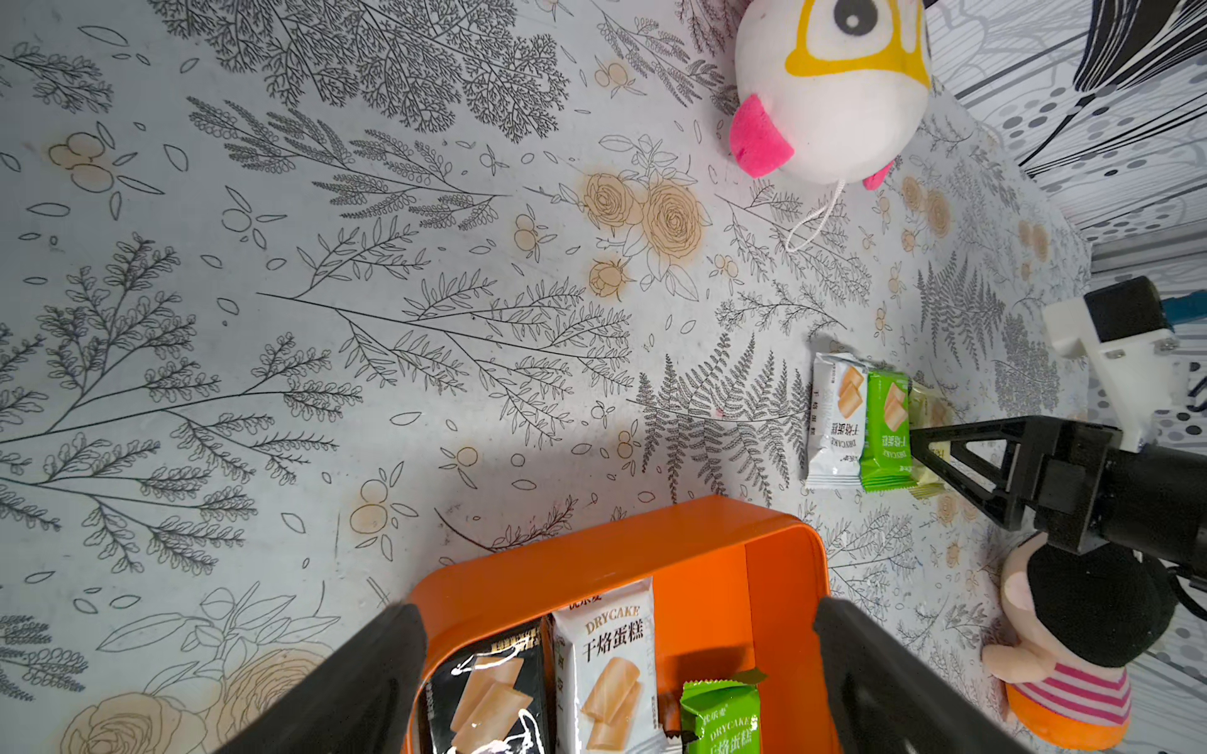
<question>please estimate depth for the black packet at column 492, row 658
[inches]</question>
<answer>Estimated at 6.1 inches.</answer>
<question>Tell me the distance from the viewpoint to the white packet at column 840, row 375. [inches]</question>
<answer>10.9 inches from the camera.</answer>
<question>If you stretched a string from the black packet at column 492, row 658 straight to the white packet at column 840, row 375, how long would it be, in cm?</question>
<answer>About 24.7 centimeters apart.</answer>
